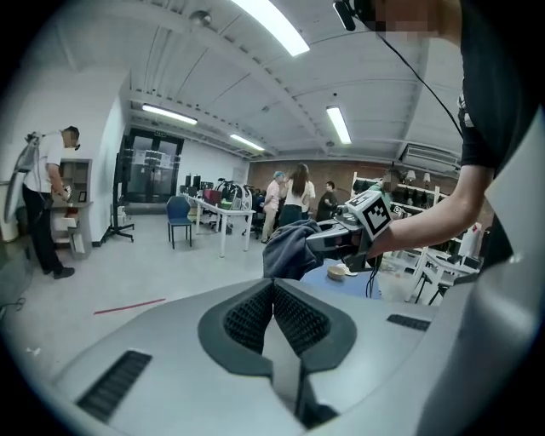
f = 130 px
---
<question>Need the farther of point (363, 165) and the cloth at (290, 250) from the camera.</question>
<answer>Point (363, 165)</answer>
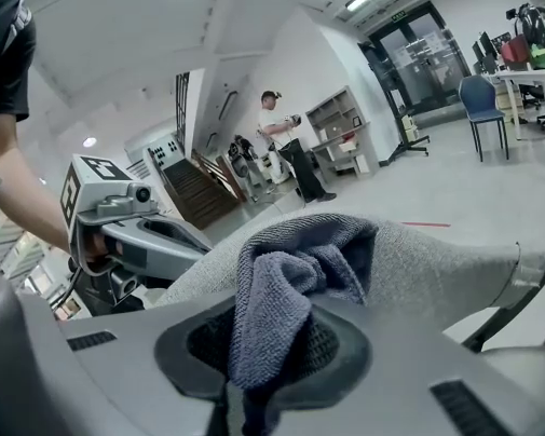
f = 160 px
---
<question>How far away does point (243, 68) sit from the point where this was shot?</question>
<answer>269 cm</answer>
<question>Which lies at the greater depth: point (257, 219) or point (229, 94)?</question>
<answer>Point (229, 94)</answer>
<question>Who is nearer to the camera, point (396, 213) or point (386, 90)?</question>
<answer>Point (396, 213)</answer>
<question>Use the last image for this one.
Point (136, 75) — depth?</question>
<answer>126 cm</answer>
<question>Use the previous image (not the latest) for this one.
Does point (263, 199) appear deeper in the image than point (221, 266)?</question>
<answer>Yes</answer>
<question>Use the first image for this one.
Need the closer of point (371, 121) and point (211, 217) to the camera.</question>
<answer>Point (371, 121)</answer>
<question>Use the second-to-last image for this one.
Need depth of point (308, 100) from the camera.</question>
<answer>194 cm</answer>
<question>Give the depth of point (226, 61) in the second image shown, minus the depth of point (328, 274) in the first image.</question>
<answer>153 cm</answer>
